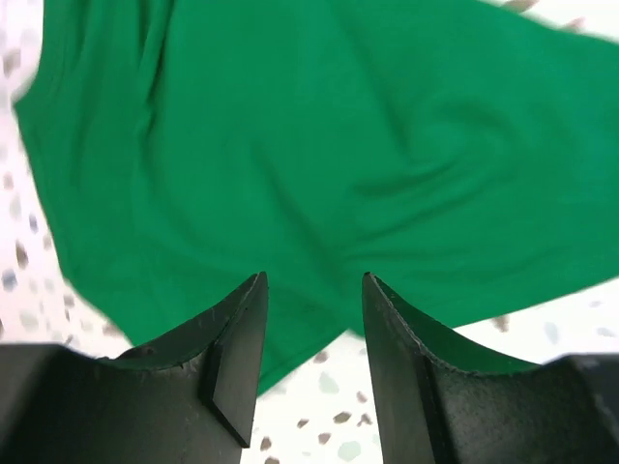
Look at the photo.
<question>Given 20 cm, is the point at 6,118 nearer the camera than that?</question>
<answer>No.</answer>
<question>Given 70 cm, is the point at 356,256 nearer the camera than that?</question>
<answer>Yes.</answer>
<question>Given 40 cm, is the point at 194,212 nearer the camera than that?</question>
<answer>Yes.</answer>
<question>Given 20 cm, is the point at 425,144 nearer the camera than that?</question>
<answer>No.</answer>
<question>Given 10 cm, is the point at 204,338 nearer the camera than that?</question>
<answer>Yes.</answer>
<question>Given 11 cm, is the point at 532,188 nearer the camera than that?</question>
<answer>No.</answer>
